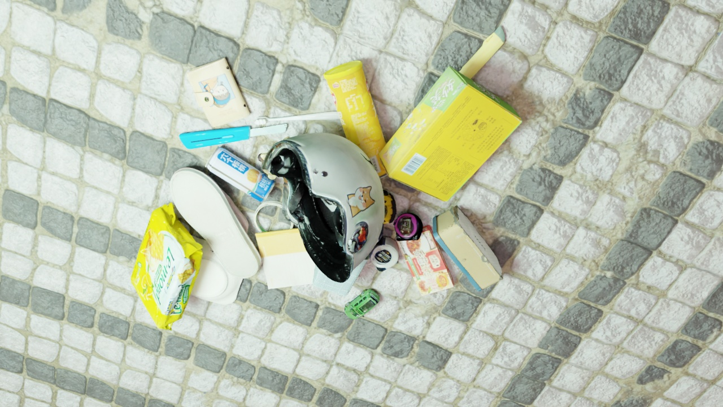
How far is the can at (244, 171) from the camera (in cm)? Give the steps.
Endpoints: (211, 155), (269, 193)
Physical size ≈ 13.8 cm
Apparent size = √((269 - 211)² + (193 - 155)²) = 69 px
Focal length ≈ 520 px
Depth = focal length × physical size / apparent size = 520 × 13.8 / 69 = 104.0 cm
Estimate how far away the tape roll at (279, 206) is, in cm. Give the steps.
Endpoints: (254, 223), (293, 223)
Physical size ≈ 8.4 cm
Apparent size = 293 - 254 = 39 px
Depth = focal length × physical size / apparent size = 520 × 8.4 / 39 = 112.0 cm
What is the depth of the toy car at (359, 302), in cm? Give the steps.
Endpoints: (347, 316), (377, 291)
Physical size ≈ 8.8 cm
Apparent size = √((377 - 347)² + (316 - 291)²) = 39 px
Depth = focal length × physical size / apparent size = 520 × 8.8 / 39 = 117.3 cm
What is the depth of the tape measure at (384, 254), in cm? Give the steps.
Endpoints: (383, 237), (383, 271)
Physical size ≈ 7.3 cm
Apparent size = 271 - 237 = 34 px
Depth = focal length × physical size / apparent size = 520 × 7.3 / 34 = 111.6 cm
